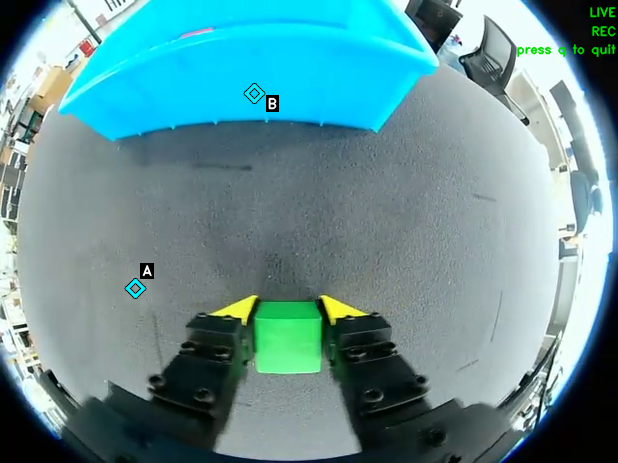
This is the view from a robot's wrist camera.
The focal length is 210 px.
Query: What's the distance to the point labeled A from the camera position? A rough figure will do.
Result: About 10cm from the camera.
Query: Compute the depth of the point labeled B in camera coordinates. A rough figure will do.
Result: The depth is 9cm.
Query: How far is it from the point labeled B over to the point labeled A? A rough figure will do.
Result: ~14cm
